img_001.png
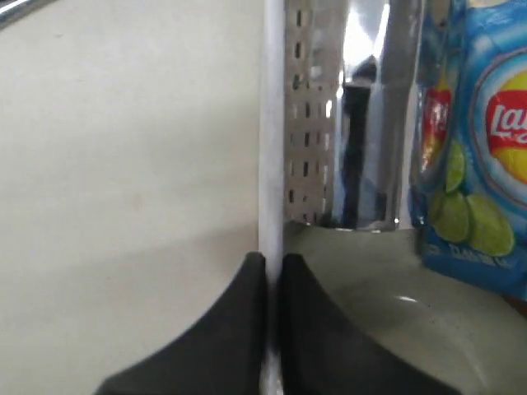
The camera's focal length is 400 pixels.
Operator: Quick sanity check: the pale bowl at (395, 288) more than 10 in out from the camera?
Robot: no
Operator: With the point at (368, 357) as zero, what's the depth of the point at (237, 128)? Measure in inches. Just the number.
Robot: 4.8
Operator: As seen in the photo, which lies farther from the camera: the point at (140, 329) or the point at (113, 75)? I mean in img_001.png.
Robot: point at (140, 329)
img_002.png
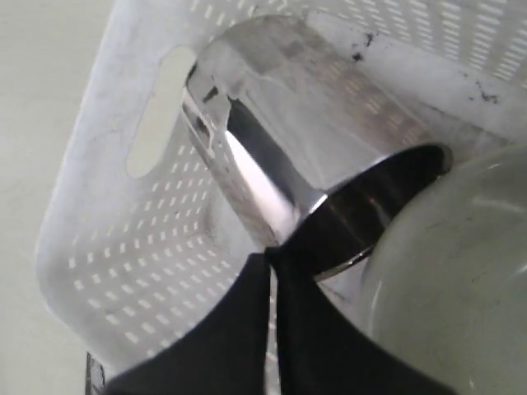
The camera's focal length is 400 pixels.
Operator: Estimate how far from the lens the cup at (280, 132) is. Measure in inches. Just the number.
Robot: 4.9
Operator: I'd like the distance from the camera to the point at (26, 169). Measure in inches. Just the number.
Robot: 11.0
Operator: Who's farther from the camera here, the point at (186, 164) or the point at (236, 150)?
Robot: point at (186, 164)
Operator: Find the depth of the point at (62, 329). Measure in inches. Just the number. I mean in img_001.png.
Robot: 7.9
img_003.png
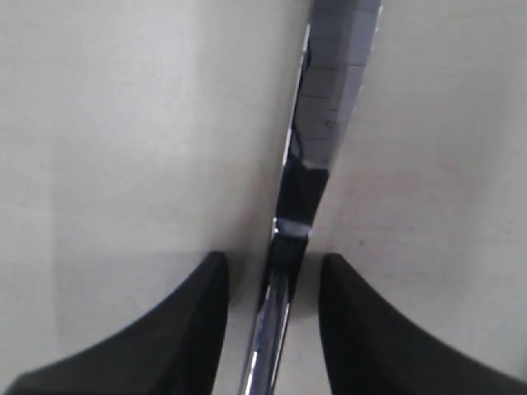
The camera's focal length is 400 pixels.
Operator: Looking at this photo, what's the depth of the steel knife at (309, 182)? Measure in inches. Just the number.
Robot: 4.4
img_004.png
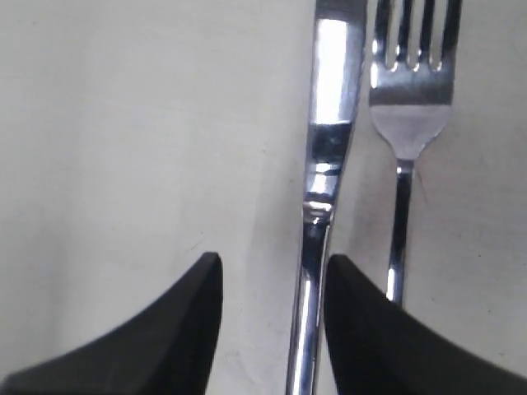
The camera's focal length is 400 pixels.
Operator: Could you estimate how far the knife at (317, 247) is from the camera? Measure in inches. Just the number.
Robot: 5.9
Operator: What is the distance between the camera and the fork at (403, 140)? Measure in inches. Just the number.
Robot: 5.3
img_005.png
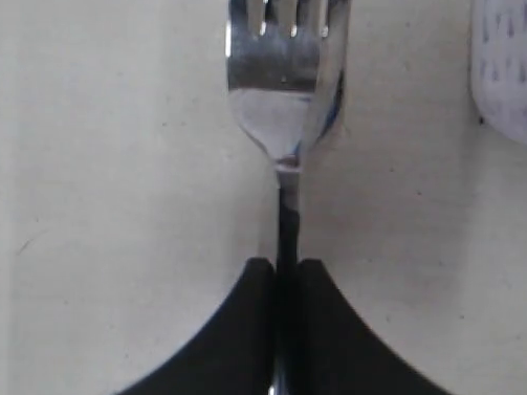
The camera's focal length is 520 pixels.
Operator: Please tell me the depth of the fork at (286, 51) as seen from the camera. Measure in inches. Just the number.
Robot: 4.5
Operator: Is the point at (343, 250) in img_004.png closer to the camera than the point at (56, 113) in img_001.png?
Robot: yes
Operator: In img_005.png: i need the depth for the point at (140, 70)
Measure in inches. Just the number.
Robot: 5.1
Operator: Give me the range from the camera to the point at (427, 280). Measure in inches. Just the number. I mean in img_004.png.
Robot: 5.5
